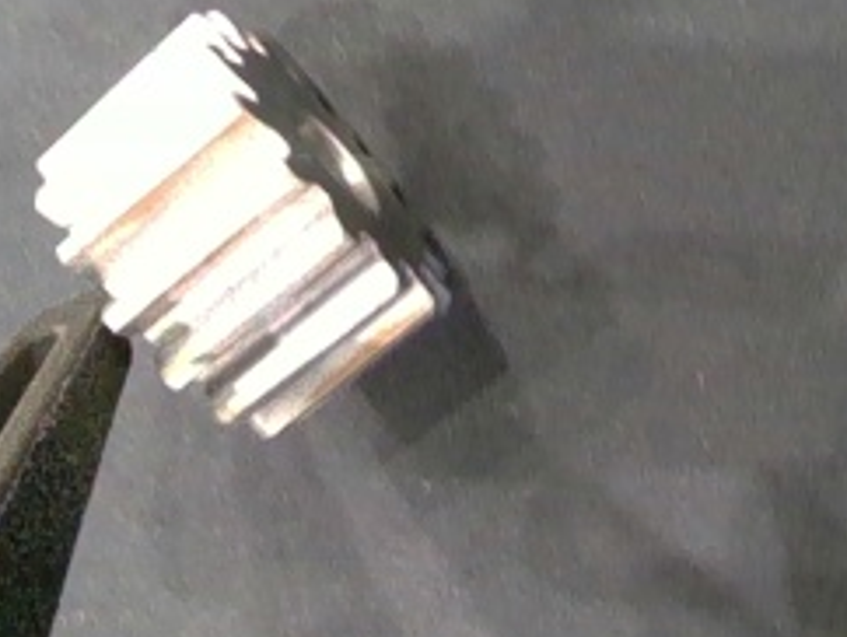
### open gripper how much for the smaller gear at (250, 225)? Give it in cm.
about 3.2 cm

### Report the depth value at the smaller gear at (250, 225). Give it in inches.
about 4.3 in

